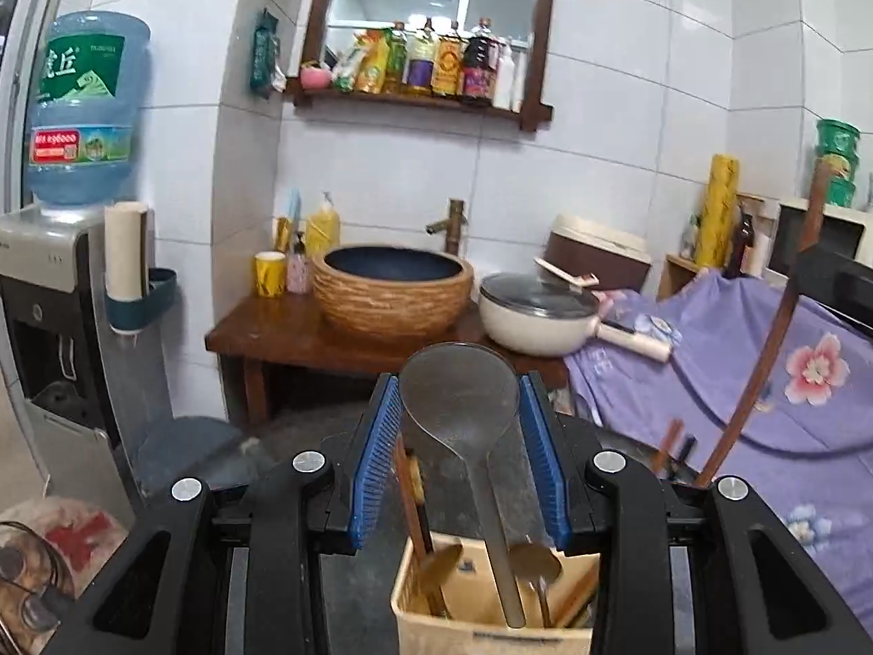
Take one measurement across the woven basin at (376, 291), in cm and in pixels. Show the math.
Physical size: about 34.3 cm
Edges: (314, 291), (470, 291)
Apparent size = 470 - 314 = 156 px
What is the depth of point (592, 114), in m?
1.18
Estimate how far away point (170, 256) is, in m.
0.78
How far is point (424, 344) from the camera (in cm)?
88.6
